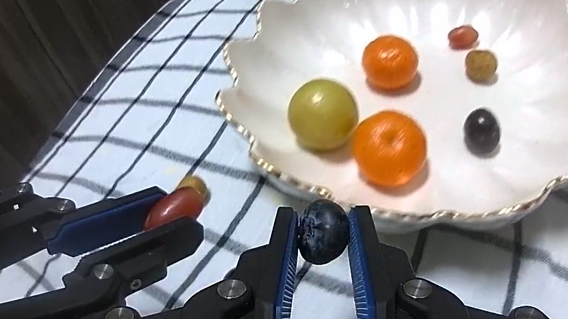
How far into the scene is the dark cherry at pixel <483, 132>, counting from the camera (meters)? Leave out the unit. 0.225
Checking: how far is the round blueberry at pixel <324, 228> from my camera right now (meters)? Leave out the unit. 0.110
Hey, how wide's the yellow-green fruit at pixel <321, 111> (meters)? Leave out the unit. 0.046
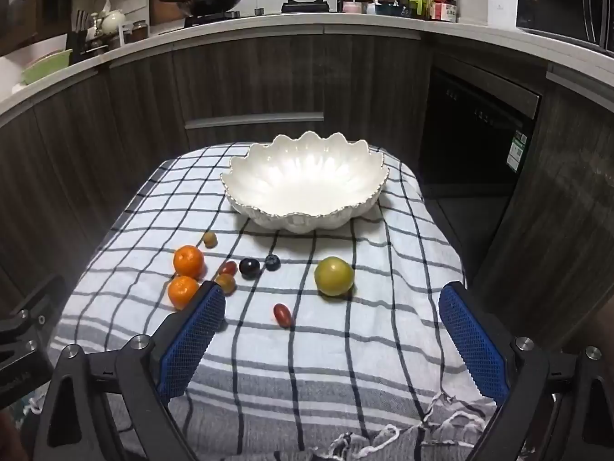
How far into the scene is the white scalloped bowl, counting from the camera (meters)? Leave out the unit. 0.545
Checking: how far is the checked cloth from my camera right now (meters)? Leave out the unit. 0.227
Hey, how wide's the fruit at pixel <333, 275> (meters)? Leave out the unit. 0.046
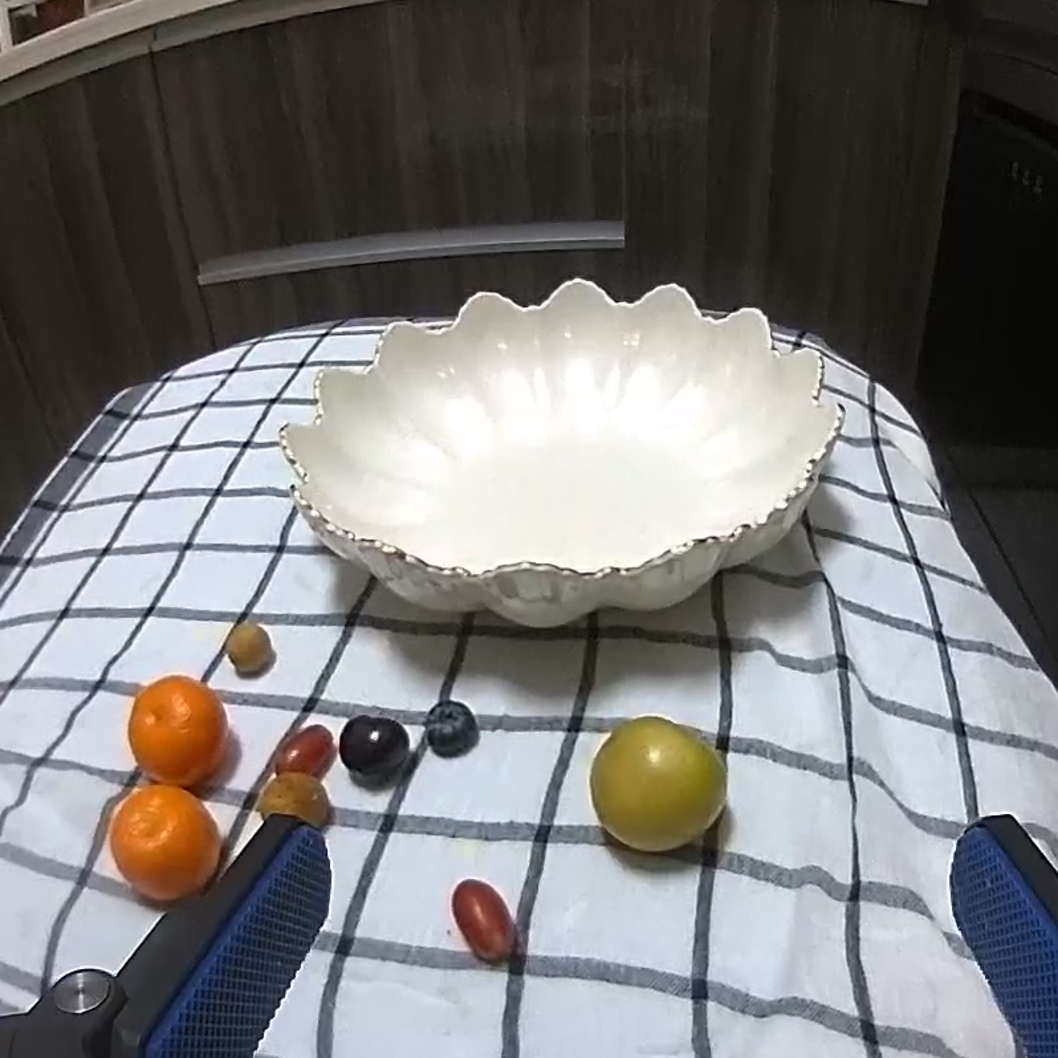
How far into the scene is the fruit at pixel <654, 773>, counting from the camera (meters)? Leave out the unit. 0.268
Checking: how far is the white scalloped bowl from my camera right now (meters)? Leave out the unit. 0.469
